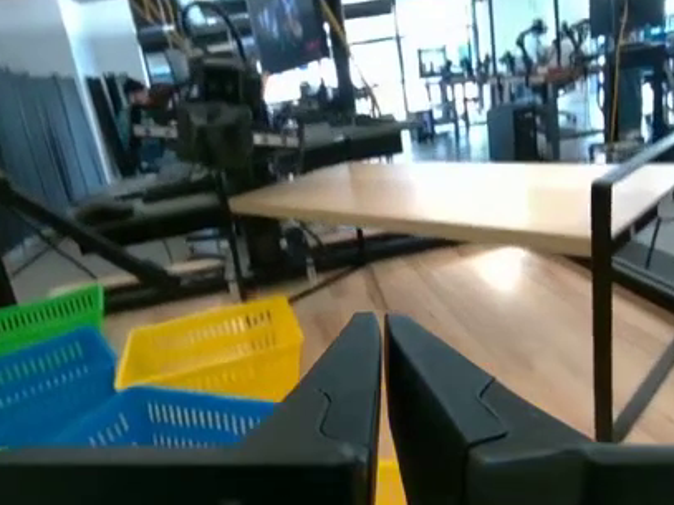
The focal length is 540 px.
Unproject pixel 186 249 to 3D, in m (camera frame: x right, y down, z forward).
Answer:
(-0.270, -0.006, 0.963)

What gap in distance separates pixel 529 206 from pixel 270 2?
978 millimetres

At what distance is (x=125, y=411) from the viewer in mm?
395

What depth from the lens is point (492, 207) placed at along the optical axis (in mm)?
393

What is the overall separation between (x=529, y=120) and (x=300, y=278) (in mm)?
4154

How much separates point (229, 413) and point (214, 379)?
2.40 inches

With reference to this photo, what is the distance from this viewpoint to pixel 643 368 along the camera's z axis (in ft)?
1.388

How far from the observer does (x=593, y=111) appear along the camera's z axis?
14.514ft

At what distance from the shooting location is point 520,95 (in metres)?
4.353

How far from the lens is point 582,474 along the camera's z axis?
0.039 metres

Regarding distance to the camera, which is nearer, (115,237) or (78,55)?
(115,237)

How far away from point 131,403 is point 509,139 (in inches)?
174.57

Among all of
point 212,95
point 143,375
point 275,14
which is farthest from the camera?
point 275,14

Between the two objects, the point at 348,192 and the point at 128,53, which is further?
the point at 128,53

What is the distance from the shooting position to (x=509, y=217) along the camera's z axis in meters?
0.366

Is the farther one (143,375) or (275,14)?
(275,14)

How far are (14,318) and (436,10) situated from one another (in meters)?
4.259

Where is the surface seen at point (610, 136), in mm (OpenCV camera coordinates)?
(2209, -938, 4305)

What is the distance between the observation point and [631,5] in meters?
3.830

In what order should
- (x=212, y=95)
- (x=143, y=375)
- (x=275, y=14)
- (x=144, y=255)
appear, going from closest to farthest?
(x=143, y=375) < (x=212, y=95) < (x=144, y=255) < (x=275, y=14)

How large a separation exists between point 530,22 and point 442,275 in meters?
4.275

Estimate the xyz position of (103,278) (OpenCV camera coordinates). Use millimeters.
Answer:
(-376, 42, 862)

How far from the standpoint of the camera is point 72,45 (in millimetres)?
3970
